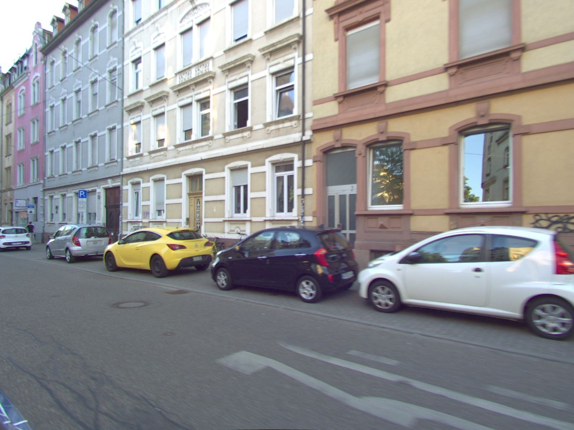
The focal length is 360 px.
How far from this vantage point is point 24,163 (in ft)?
108

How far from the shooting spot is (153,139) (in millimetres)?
18887

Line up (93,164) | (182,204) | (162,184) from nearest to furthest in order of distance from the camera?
(182,204) < (162,184) < (93,164)

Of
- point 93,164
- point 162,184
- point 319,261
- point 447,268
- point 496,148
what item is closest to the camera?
point 447,268

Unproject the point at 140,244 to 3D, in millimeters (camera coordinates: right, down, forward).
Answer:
(-4524, 873, 10905)

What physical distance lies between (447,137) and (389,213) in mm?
2512

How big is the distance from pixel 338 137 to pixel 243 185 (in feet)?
16.2

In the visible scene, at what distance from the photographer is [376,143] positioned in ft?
36.5

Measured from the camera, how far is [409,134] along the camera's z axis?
10285 mm

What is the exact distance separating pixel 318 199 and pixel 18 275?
32.0ft

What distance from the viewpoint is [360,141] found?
1122 cm

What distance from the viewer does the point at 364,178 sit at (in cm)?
1114

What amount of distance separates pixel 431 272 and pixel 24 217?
38.1 metres

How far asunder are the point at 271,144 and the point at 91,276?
24.5ft

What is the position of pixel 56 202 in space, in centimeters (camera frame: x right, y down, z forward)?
(-1811, -91, 2749)

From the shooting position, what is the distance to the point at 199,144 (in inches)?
639

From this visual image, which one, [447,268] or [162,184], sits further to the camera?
[162,184]

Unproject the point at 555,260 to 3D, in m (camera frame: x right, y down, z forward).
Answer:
(3.54, 0.58, 4.86)

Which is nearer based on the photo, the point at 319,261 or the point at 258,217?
the point at 319,261

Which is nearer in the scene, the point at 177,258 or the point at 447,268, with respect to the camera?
the point at 447,268

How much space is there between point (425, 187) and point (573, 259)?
17.3 feet

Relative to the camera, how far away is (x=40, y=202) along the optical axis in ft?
96.2

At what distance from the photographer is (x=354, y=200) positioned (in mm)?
11558
